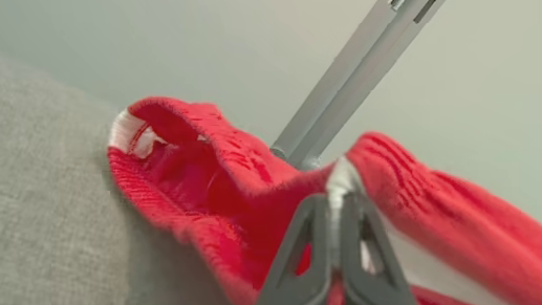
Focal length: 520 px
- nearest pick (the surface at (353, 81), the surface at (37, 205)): The surface at (37, 205).
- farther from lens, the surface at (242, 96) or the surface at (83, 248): The surface at (242, 96).
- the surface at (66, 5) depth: 56 centimetres.
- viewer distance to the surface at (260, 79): 63 centimetres.
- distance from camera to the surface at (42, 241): 19 centimetres.
